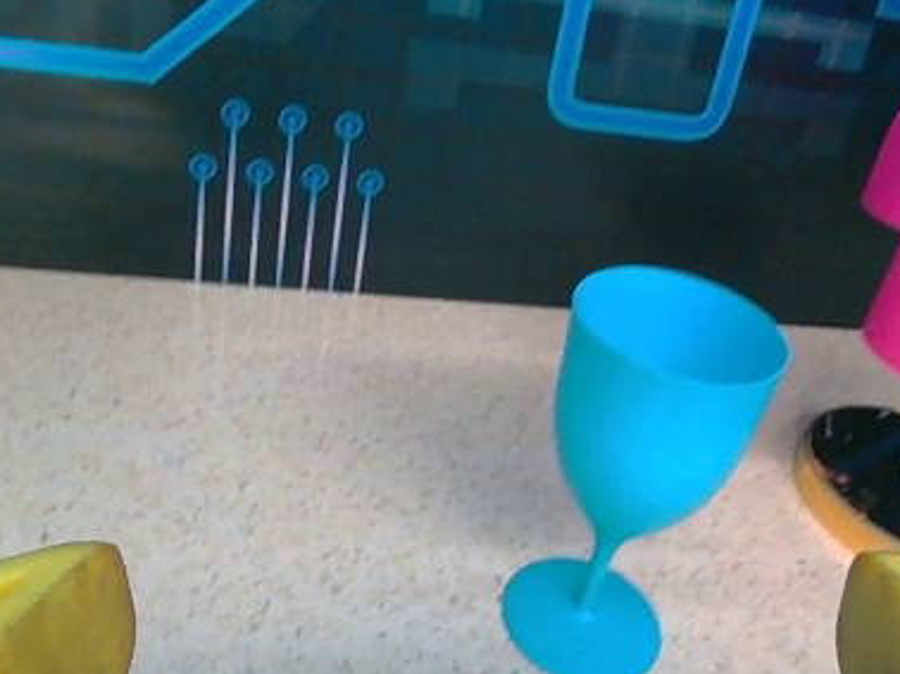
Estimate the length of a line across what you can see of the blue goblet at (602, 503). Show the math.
Actual size ≈ 18.4 cm
Edge pixels: (533, 661), (702, 280)
Apparent size = √((702 - 533)² + (661 - 280)²) = 417 px
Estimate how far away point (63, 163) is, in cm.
60.0
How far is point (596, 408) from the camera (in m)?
0.343
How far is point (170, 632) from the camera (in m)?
0.389
